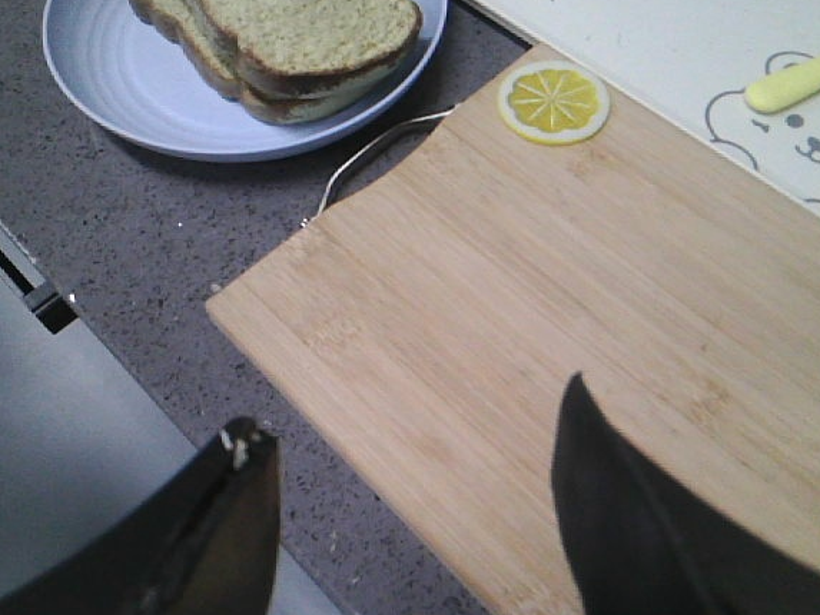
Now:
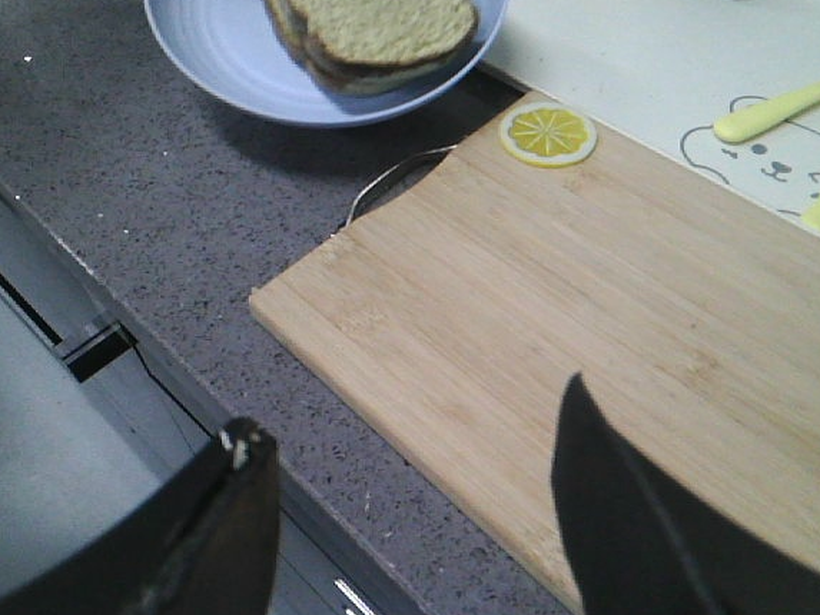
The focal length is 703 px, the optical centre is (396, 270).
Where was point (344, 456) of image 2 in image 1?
[309, 488]
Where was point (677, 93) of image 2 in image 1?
[705, 47]
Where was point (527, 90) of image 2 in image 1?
[533, 42]
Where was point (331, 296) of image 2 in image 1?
[298, 302]
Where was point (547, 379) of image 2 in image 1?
[536, 410]
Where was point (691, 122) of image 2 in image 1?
[720, 85]
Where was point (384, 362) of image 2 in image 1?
[355, 385]
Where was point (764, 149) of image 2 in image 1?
[801, 121]
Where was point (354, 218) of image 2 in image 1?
[327, 203]
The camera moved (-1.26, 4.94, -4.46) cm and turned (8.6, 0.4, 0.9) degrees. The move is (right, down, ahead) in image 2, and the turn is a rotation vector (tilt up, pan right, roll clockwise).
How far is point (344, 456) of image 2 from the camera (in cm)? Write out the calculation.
Same point in image 1: (309, 488)
Lens distortion: small
Corrected for the turn = (309, 488) rotated by (-8.6, -0.4, -0.9) degrees = (303, 612)
Disparity in y = 612 − 456 = 156 px
Pixels from centre = 612 − 270 = 342 px
Depth = (focal length × move down − pixels from centre × move ahead) / disparity = (703 × 4.94 − 342 × (-4.46)) / 156 = (3472.82 − (-1525.32)) / 156 = 4998.14 / 156 = 32.0 cm
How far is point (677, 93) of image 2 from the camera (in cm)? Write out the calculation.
Same point in image 1: (705, 47)
Lens distortion: small
Corrected for the turn = (705, 47) rotated by (-8.6, -0.4, -0.9) degrees = (686, 155)
Disparity in y = 155 − 93 = 62 px
Pixels from centre = 155 − 270 = -115 px
Depth = (focal length × move down − pixels from centre × move ahead) / disparity = (703 × 4.94 − (-115) × (-4.46)) / 62 = (3472.82 − 512.9) / 62 = 2959.92 / 62 = 47.7 cm
